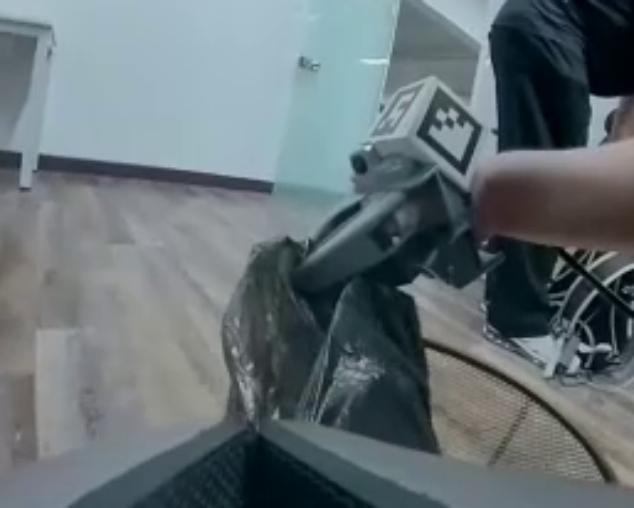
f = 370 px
**Question:** Find the distance between the spot at (x=252, y=134) and the camera. Round it. Say it as you would aloud.
**Answer:** Eight feet.

**Question:** Camera-to-spot at (x=168, y=38) range? Round it. Say it as you would aloud.
**Answer:** Six feet.

**Question:** Report the point-to-point distance between the spot at (x=302, y=154) and the white desk located at (x=33, y=114). Round it. Say it as you would aloud.
**Answer:** Six feet.

**Question:** What's farther from the viewpoint: the spot at (x=302, y=154) or the white desk located at (x=33, y=114)?
**Answer:** The spot at (x=302, y=154).

**Question:** Work out whether the spot at (x=363, y=82) or the spot at (x=127, y=18) is the more distant one.
**Answer:** The spot at (x=363, y=82).

